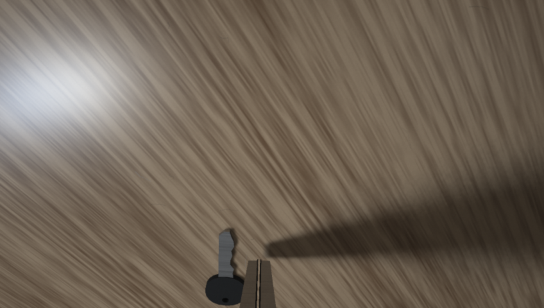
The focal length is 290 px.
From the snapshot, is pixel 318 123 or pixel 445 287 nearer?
pixel 318 123

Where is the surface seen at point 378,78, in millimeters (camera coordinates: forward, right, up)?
(112, 41, 29)

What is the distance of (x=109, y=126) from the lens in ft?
0.40

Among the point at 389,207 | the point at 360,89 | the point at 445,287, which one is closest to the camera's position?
the point at 360,89

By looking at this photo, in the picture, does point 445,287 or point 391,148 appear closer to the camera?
point 391,148

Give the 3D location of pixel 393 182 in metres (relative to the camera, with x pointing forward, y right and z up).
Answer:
(0.132, 0.055, -0.013)

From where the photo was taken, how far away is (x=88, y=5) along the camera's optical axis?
0.10 meters

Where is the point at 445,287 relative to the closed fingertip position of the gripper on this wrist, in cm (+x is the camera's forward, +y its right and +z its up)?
(1.8, 10.4, -1.9)

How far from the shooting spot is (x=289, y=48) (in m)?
0.11

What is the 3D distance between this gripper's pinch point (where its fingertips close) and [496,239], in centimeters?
12.1

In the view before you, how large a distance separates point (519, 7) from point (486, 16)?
0.01m

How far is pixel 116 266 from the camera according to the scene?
0.513 ft

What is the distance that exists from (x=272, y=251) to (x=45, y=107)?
0.12m

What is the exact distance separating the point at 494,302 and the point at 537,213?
64 mm

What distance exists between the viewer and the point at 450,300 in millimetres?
167

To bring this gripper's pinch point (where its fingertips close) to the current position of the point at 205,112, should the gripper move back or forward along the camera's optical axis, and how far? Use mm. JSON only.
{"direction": "back", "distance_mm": 26}

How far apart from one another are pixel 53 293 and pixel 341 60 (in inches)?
7.84

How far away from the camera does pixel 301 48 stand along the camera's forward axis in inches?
4.21

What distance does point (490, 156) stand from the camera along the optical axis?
0.13m

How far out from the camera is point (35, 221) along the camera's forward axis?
14.3cm

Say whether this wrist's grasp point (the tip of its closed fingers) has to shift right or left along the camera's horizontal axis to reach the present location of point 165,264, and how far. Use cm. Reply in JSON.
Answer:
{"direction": "left", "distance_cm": 5.1}

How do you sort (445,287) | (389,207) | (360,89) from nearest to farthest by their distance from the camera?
(360,89) → (389,207) → (445,287)

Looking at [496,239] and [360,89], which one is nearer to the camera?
[360,89]

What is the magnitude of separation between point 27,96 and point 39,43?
23mm

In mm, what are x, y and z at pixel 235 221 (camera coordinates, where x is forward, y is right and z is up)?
(142, -18, -33)

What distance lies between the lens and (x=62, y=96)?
11.5 centimetres

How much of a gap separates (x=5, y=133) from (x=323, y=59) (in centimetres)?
13.5
